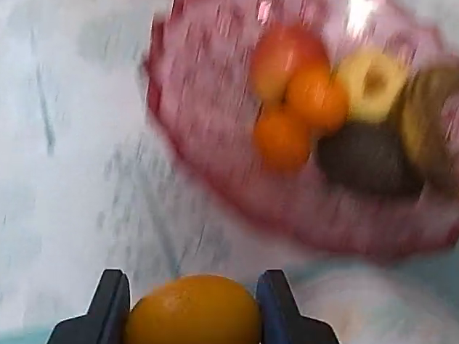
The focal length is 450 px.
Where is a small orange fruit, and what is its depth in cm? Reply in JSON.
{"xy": [279, 133], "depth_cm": 29.6}
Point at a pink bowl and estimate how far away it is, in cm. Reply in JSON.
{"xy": [202, 107], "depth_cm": 32.1}
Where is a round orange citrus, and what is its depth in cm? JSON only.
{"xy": [194, 329], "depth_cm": 10.1}
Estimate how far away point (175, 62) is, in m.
0.313
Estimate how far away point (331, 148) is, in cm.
29.6
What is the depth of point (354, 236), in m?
0.249
